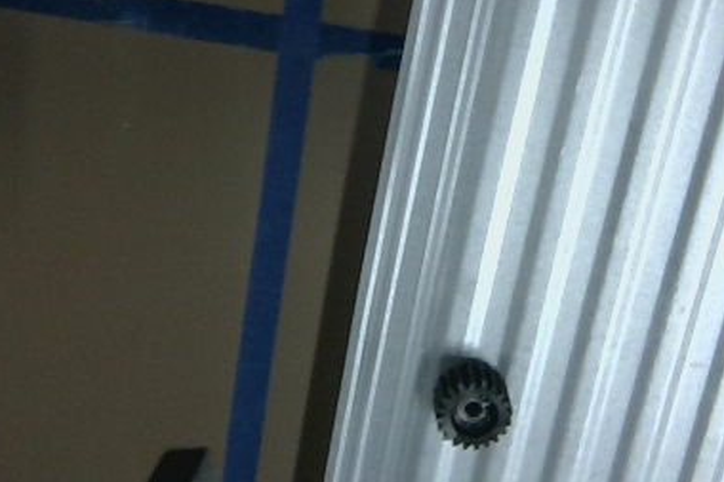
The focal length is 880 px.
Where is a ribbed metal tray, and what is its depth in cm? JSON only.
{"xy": [696, 176], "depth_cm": 23.9}
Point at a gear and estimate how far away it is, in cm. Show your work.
Pixel: (471, 393)
Edges: (459, 360), (483, 446)
Span in the image = sqrt((483 - 459)**2 + (446 - 360)**2) = 89 px
True span ~ 2.4 cm
Depth = focal length * true span / span in the image = 880 * 2.4 / 89 = 23.7 cm
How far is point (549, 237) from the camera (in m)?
0.24
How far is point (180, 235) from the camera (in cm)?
24.5
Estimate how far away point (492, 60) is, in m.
0.23
